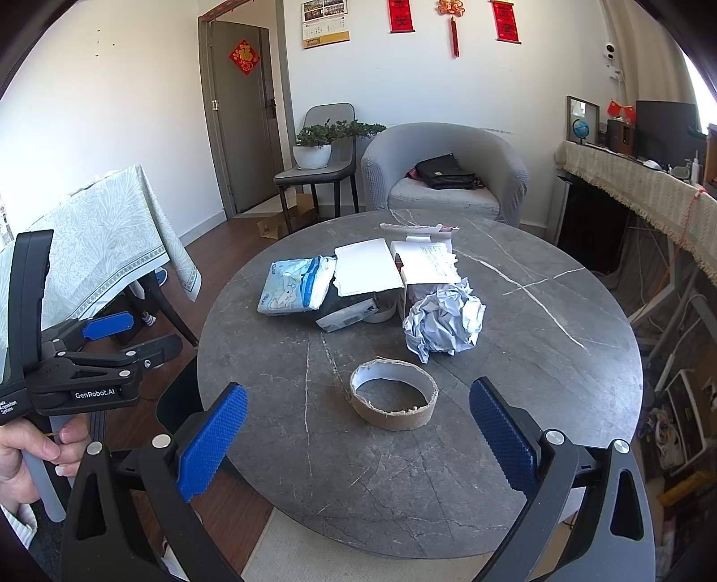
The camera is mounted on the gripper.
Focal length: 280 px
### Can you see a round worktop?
yes

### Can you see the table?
yes

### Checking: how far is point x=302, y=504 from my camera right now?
about 12.0 cm

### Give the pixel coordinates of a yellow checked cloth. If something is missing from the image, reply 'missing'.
missing

